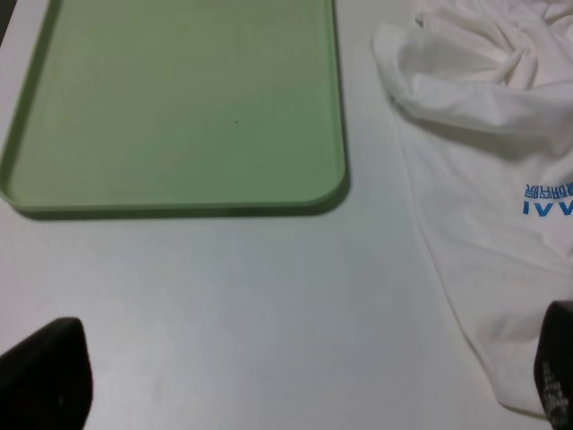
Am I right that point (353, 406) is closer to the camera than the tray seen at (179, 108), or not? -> yes
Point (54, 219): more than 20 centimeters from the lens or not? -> yes
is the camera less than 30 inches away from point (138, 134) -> yes
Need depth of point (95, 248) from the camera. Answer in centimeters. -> approx. 39.1 centimeters
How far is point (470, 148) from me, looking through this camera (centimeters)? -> approx. 42.9 centimeters
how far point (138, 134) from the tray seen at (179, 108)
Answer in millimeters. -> approx. 41 millimeters
